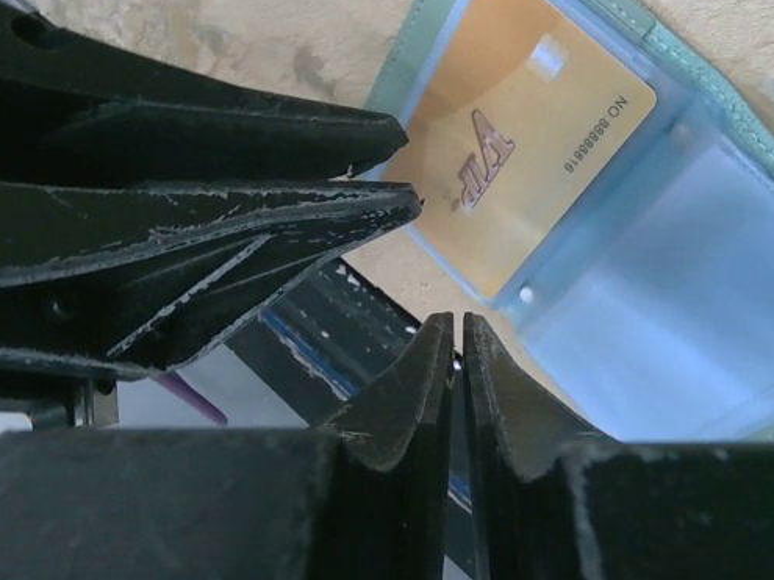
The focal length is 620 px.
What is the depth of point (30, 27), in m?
0.12
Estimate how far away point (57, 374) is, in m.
0.15
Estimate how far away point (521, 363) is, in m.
0.22
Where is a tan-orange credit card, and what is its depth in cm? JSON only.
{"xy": [527, 107], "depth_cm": 16.2}
